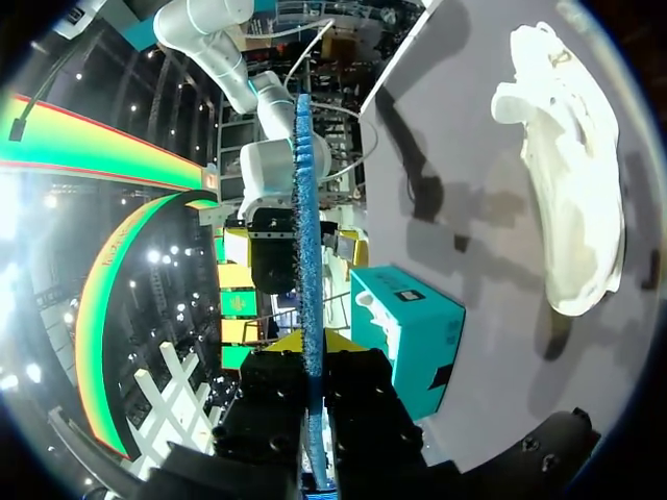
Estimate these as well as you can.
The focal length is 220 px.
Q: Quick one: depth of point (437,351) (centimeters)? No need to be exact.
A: Roughly 34 cm.
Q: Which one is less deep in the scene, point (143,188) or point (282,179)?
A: Point (282,179) is nearer.
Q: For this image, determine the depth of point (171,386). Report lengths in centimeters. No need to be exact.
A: 344 cm from the camera.
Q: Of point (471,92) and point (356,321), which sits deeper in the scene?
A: Point (356,321) is the more distant one.
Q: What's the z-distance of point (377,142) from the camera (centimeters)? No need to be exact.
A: Somewhere near 70 cm.
